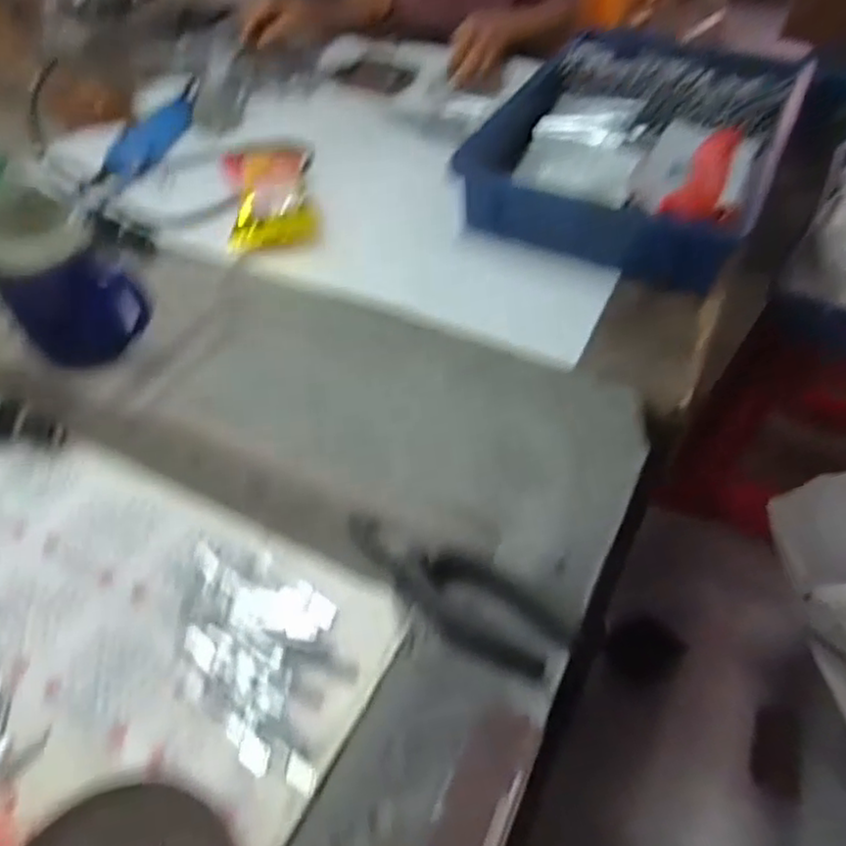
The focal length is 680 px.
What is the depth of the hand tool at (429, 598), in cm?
43.2
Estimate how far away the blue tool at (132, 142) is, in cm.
84.8
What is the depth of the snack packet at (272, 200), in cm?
71.2
